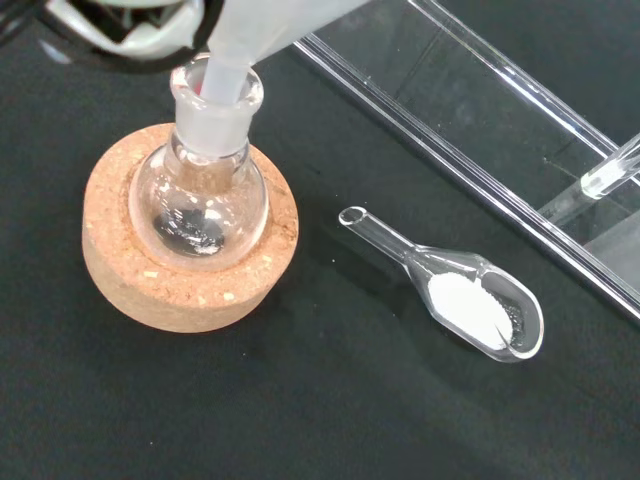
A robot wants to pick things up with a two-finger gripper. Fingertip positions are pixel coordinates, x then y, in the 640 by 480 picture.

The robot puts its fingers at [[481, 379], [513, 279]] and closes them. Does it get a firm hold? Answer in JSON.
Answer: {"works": true}

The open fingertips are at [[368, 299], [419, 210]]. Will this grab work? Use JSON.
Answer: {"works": true}

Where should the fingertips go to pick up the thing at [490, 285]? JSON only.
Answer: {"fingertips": [[485, 394], [507, 266]]}

